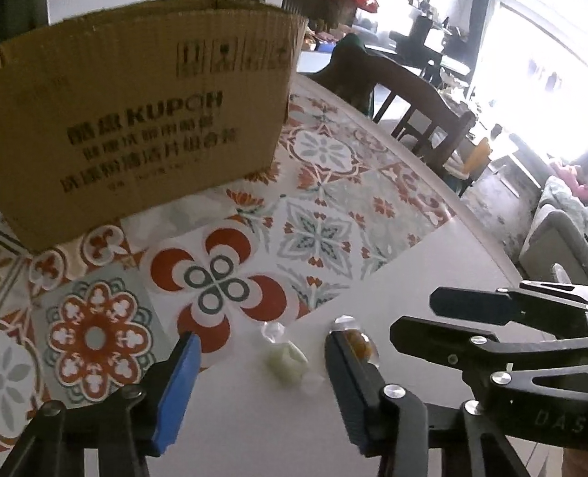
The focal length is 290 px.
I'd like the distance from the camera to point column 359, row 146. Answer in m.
Estimated at 0.35 m.
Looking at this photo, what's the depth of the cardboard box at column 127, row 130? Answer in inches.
The cardboard box at column 127, row 130 sits about 6 in away.
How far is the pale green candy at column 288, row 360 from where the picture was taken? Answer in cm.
15 cm.
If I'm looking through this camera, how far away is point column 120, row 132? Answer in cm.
Around 14 cm.
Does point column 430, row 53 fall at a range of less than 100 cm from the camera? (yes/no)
No
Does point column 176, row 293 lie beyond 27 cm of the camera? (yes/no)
No
